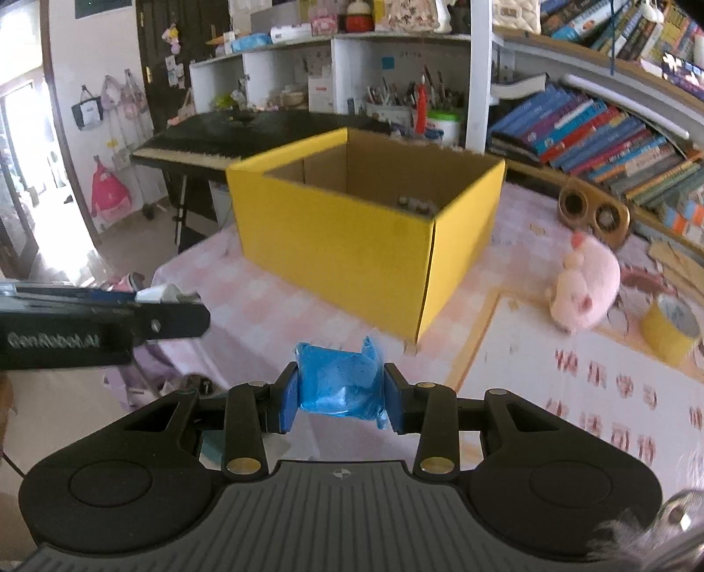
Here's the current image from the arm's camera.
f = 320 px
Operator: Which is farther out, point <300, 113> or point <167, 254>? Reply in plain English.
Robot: The more distant is point <167, 254>.
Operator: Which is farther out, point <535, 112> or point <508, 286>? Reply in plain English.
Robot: The more distant is point <535, 112>.
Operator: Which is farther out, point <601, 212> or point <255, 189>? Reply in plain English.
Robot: The more distant is point <601, 212>.
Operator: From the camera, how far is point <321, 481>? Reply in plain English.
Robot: About 52 mm.
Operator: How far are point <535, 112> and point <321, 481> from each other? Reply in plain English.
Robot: Best guess: 761 mm.
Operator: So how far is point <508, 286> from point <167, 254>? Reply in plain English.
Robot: It comes to 1891 mm.
